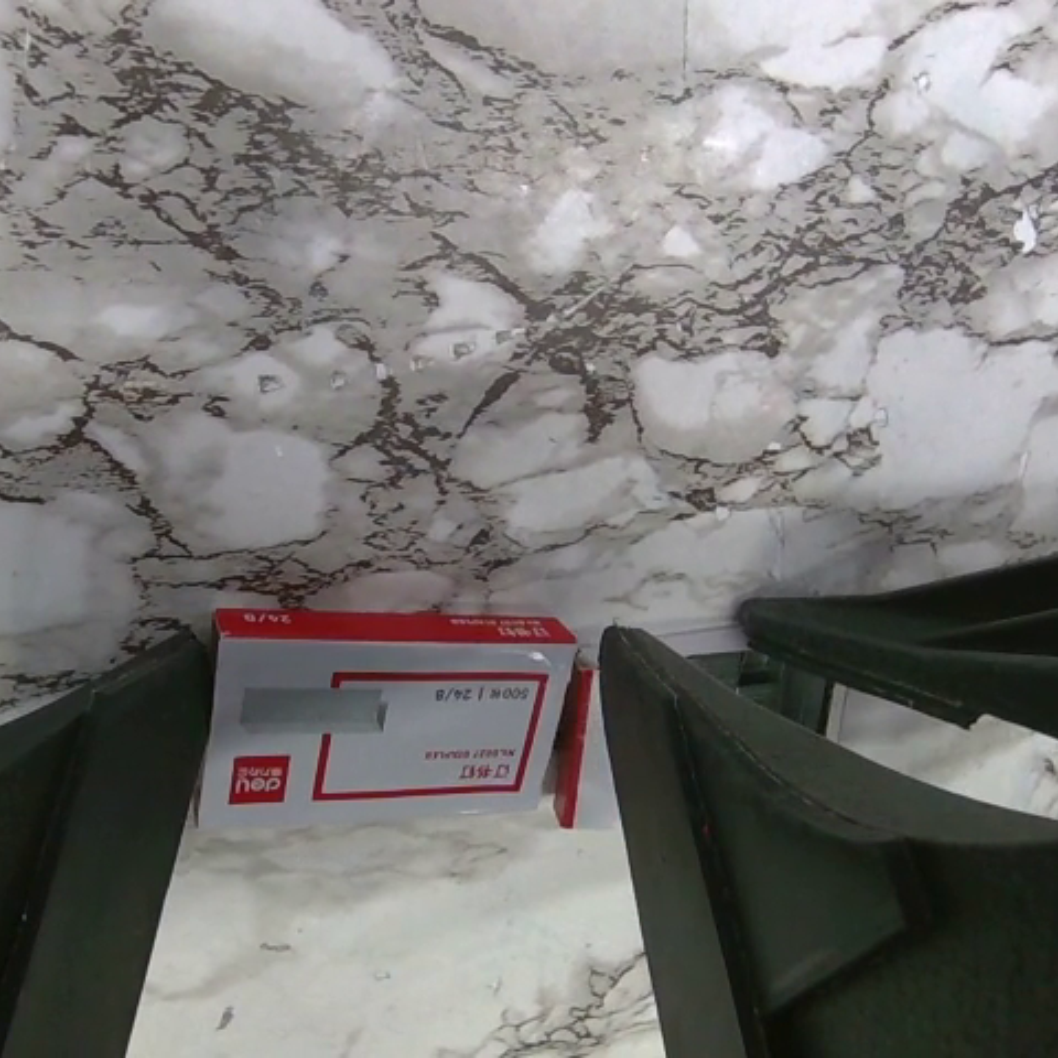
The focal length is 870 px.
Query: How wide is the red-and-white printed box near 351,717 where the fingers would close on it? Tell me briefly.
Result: 4.0 cm wide.
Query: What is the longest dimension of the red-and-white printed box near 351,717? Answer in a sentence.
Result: It comes to about 6.5 cm.
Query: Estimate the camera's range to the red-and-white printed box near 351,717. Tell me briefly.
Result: Close to 15.5 cm.
